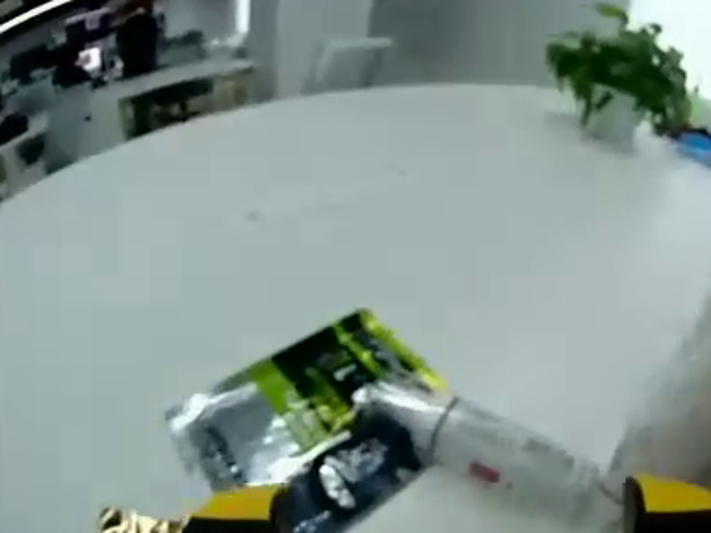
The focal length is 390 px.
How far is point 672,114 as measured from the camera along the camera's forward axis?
0.662 m

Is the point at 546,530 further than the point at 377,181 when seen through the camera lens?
No

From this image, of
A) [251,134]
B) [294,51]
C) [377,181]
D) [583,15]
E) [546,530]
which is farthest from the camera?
[294,51]

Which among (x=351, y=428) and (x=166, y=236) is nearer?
(x=351, y=428)

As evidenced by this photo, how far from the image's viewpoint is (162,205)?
0.460 m

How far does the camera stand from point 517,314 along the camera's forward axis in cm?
27.8

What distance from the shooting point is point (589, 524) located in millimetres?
141

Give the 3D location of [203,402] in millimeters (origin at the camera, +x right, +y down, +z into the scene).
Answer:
(-98, 79, 223)

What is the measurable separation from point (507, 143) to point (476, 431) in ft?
1.978

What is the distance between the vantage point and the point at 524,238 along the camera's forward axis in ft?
1.215

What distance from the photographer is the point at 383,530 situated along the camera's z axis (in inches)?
6.22

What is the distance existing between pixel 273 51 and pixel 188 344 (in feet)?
8.771

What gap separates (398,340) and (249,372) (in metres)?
0.101

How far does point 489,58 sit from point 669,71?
2.180m

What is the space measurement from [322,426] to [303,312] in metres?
0.100

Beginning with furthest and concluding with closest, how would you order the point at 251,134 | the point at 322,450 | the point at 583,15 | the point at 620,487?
the point at 583,15
the point at 251,134
the point at 322,450
the point at 620,487

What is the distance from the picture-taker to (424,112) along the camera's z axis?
32.25 inches

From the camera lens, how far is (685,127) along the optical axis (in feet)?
2.822

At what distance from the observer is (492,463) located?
157 millimetres

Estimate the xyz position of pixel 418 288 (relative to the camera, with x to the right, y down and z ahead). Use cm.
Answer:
(4.9, 1.7, 30.7)

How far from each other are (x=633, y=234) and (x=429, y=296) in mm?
291

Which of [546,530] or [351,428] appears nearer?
[546,530]

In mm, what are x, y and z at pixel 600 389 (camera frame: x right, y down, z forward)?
(158, 80, 213)
